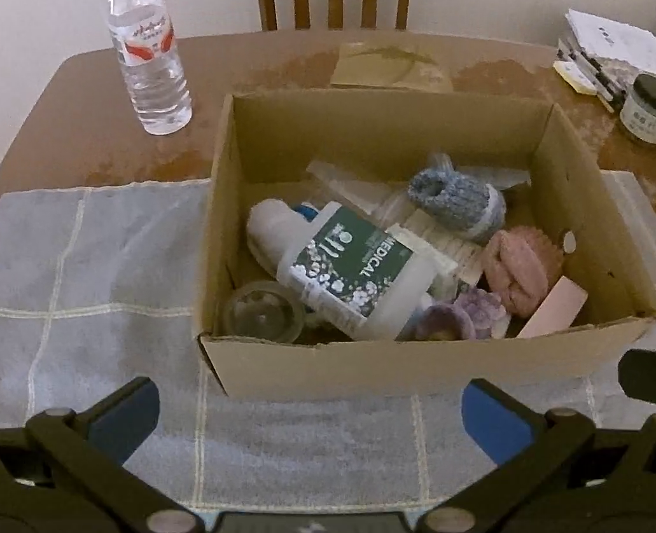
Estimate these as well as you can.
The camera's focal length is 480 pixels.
the depth at point (348, 504)? 28.4 centimeters
Does point (287, 395) appear closer to the camera than point (256, 233) in this picture? True or false? True
What's the straight distance from point (438, 324) over to point (256, 233)? 15.6 centimeters
how much further back is point (413, 17) compared to point (579, 109) 54.7 centimeters
Which one is more distant from the lens: point (410, 212) or point (438, 324)? Point (410, 212)
Distance from point (410, 212) to point (287, 395)? 17.5 centimeters
